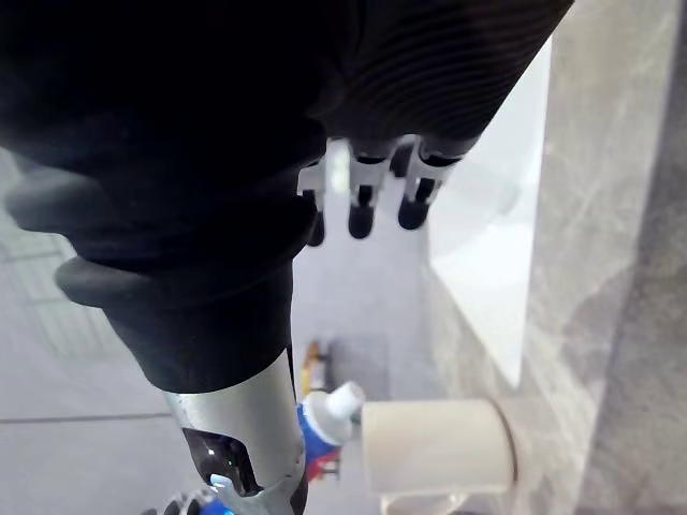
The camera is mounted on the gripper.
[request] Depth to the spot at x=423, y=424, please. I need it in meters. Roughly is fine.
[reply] 0.31 m
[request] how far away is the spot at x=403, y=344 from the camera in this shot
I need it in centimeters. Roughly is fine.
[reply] 73 cm
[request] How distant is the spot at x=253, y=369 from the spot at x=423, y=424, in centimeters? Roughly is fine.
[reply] 28 cm
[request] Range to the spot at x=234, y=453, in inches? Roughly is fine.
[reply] 3 in
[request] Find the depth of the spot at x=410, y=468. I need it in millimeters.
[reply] 291 mm
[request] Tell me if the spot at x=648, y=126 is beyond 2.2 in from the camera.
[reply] Yes
